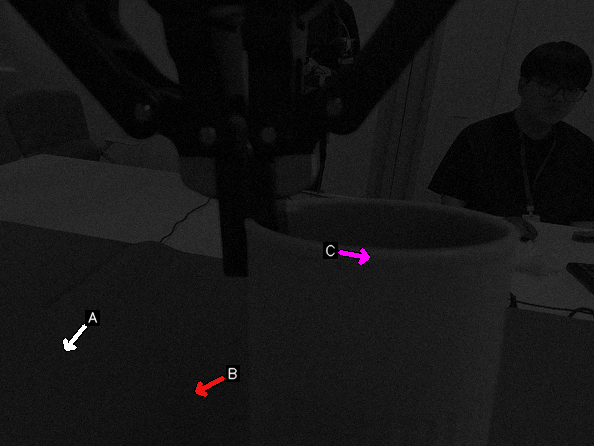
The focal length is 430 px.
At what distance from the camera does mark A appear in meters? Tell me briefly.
Depth: 0.47 metres.
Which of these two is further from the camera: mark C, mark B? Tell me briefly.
Mark B is farther.
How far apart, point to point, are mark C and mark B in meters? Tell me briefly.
Roughly 0.38 metres in a straight line.
